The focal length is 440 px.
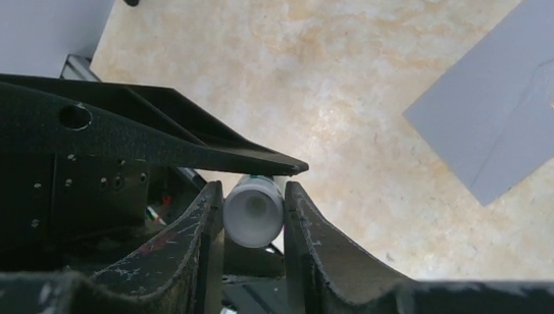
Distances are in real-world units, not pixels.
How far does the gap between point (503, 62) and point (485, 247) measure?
161mm

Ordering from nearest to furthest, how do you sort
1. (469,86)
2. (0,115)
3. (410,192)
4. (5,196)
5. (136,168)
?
(0,115)
(5,196)
(136,168)
(469,86)
(410,192)

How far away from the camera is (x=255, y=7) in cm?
52.4

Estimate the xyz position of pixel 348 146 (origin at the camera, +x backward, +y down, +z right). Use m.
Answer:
(-0.461, -0.012, 0.074)

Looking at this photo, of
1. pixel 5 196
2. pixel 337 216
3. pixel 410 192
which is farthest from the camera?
pixel 337 216

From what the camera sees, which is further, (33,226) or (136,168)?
(136,168)

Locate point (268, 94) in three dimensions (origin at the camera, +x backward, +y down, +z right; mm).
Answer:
(-515, -74, -10)

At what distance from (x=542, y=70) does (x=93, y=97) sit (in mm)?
353

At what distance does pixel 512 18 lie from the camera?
371 mm

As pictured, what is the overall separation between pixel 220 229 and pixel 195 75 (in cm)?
50.6

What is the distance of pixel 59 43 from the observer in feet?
2.363

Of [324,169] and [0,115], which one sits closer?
[0,115]

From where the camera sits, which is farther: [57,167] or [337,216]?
[337,216]

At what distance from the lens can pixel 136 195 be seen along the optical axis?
0.665 feet

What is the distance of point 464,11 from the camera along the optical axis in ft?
1.289

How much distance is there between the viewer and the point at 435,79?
41.0 centimetres

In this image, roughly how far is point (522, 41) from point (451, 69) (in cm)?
6.1

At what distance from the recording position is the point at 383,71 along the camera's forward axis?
0.437 metres

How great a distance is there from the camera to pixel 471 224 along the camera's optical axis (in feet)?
1.300

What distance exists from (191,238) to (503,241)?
36.2 centimetres

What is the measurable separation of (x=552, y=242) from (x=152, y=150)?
348 millimetres

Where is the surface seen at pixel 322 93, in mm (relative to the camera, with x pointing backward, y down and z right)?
(-476, -69, 49)

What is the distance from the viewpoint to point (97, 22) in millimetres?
741
